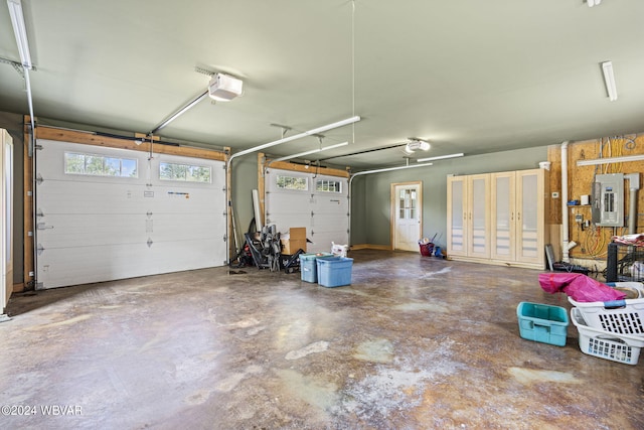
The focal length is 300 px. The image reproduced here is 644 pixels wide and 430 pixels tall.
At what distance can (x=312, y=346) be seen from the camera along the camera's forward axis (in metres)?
2.76

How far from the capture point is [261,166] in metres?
7.75

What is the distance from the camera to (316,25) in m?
2.56

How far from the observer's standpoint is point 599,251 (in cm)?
632

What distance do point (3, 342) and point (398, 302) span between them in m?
4.26

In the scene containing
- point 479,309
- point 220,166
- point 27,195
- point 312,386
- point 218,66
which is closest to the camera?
point 312,386

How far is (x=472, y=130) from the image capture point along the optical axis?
5.71 meters

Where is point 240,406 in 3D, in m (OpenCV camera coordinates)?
(-0.51, 1.20, 1.92)

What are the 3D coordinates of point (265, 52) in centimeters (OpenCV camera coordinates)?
(-56, -158, 298)

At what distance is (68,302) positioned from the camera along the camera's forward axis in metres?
4.21

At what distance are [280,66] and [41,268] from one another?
197 inches

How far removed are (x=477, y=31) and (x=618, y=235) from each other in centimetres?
610

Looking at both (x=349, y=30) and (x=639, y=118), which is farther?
(x=639, y=118)

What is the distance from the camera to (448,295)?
452 centimetres

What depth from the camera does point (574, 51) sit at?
116 inches

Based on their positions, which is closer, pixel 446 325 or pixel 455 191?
pixel 446 325

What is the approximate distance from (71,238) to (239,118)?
3.50 m

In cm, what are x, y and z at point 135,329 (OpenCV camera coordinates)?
(-197, 121, 321)

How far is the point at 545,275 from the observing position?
2.81 m

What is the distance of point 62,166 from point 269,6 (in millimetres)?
4879

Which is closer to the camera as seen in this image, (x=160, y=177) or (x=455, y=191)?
(x=160, y=177)

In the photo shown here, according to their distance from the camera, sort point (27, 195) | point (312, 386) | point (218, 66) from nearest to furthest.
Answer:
point (312, 386)
point (218, 66)
point (27, 195)

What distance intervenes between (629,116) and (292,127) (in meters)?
5.46
